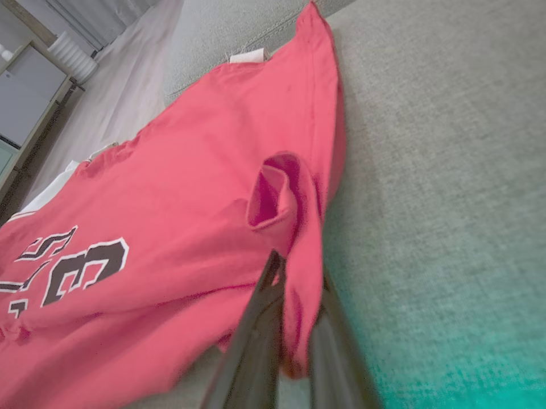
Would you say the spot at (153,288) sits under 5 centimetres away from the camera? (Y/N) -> N
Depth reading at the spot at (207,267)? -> Estimated at 10.9 centimetres.
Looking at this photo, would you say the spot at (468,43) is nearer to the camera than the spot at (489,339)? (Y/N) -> N
